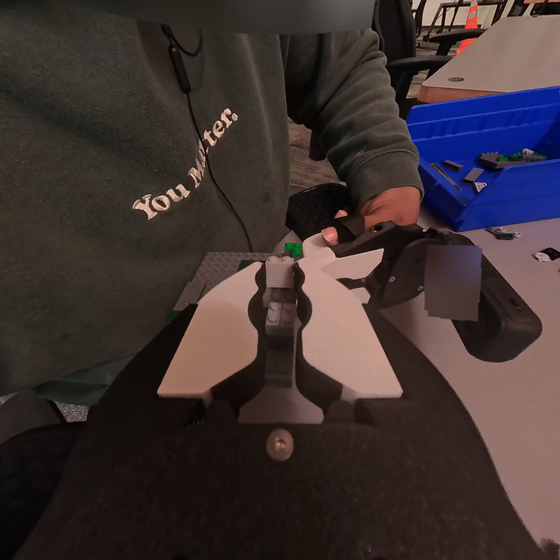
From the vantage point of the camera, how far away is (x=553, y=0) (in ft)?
5.20

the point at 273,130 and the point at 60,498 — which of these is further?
the point at 273,130

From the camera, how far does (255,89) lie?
21.4cm

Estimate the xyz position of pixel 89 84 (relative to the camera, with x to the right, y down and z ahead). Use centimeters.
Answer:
(-9.8, -10.1, 12.2)

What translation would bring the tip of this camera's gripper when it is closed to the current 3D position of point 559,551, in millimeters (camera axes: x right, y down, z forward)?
(175, 179, 3)

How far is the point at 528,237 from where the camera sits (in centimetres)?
32.2

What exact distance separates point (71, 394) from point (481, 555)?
1.176 ft

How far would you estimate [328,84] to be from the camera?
295mm

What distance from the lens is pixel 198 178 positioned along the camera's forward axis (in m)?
0.19

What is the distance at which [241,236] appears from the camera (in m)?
0.26

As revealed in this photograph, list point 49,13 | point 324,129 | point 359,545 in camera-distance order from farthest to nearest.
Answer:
point 324,129 > point 49,13 > point 359,545

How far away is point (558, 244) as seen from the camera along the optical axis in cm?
31.0

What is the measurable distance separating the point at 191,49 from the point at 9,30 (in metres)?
0.10

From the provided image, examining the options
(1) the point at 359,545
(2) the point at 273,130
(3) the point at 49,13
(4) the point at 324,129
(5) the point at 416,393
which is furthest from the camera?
(4) the point at 324,129

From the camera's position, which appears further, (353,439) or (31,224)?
(31,224)

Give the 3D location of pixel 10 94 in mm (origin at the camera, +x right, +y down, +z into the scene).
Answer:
(-122, -84, 107)

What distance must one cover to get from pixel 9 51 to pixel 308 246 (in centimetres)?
19.5

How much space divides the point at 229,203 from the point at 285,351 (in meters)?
0.15

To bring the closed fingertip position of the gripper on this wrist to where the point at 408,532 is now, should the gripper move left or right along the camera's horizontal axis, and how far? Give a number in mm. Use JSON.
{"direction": "right", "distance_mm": 21}

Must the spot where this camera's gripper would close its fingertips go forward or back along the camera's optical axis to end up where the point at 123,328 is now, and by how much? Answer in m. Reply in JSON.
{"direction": "forward", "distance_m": 0.039}

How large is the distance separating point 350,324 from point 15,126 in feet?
0.57

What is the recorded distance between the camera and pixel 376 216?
0.21m

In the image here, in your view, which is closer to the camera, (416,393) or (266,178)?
(416,393)

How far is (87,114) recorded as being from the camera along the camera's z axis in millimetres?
125

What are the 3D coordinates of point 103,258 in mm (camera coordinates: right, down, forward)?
(-116, -14, 154)

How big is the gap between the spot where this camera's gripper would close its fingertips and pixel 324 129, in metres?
0.28

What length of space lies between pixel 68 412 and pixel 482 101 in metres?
0.74
